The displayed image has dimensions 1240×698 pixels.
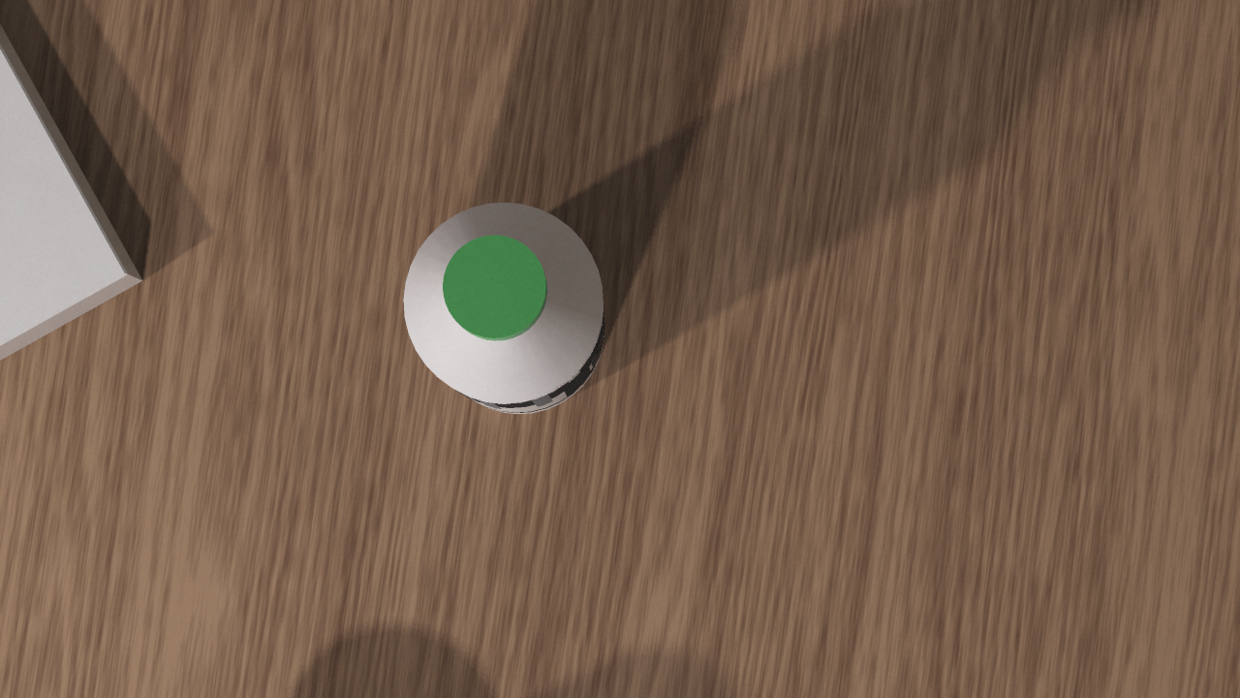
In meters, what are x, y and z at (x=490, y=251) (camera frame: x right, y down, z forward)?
(-0.038, -0.028, 0.660)

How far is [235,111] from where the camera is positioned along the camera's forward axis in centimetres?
84.7

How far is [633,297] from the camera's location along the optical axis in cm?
84.3

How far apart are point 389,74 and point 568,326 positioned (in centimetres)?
19.1

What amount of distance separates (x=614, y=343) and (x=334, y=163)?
12.4 cm

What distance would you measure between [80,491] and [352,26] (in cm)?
19.9

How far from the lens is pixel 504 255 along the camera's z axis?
0.660 metres

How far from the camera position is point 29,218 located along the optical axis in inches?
32.16

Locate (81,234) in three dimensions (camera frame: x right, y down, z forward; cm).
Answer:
(-19.3, -4.1, 81.7)

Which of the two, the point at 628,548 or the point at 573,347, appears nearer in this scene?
the point at 573,347

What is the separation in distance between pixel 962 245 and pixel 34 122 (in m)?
0.341

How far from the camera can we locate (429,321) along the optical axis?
2.291 ft

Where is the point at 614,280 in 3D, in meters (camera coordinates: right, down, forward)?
(-0.002, -0.025, 0.844)

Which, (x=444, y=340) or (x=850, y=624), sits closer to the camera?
(x=444, y=340)

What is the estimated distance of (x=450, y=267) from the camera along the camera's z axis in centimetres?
66.0

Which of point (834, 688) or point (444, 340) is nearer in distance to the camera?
point (444, 340)

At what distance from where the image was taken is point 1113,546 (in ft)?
2.751

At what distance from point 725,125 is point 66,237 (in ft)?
0.799

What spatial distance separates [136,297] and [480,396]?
19.1 cm

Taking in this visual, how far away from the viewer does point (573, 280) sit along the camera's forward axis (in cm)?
69.9

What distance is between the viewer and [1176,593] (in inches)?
32.97
